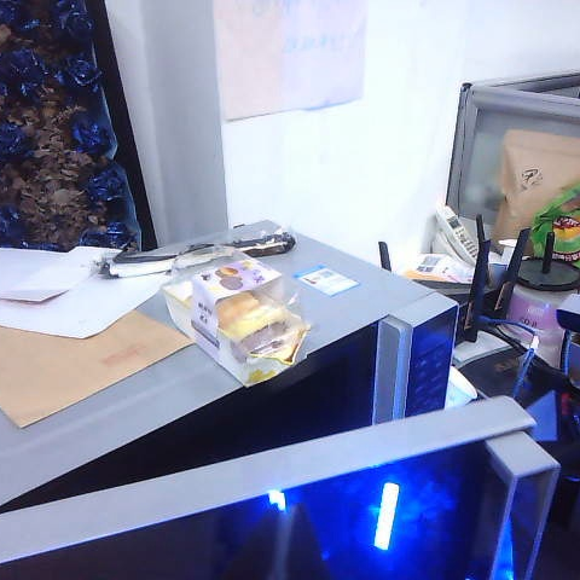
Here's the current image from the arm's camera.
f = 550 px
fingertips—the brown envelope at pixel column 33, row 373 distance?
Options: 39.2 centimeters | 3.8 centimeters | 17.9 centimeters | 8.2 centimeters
39.2 centimeters

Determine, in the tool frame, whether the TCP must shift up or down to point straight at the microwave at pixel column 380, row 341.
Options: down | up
down

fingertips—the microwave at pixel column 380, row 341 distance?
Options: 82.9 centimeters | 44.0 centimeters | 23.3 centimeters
44.0 centimeters

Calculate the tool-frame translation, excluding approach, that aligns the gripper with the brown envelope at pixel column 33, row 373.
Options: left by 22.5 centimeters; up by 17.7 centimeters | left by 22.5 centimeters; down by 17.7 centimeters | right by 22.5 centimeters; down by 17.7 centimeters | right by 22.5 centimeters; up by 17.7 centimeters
left by 22.5 centimeters; down by 17.7 centimeters

